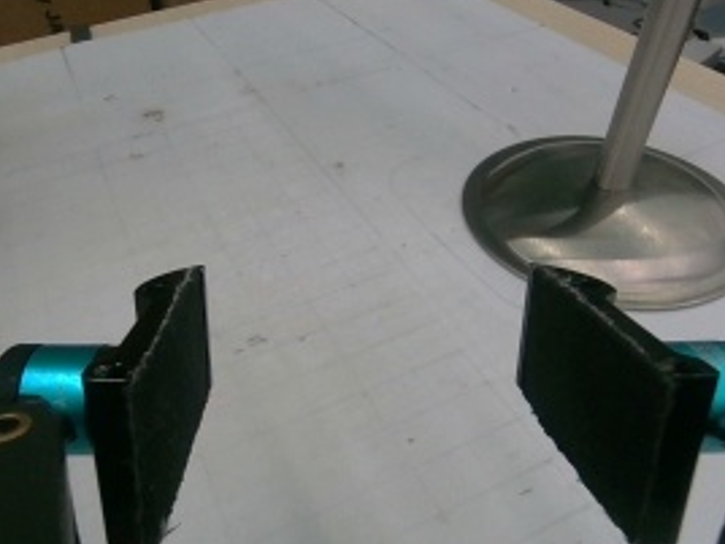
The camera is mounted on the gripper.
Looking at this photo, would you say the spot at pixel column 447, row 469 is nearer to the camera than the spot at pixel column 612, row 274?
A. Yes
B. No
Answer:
A
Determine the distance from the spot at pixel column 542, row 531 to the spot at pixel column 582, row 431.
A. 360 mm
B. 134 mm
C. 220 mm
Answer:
B
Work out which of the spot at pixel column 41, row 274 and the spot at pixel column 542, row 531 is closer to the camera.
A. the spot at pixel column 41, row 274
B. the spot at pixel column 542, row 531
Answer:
B
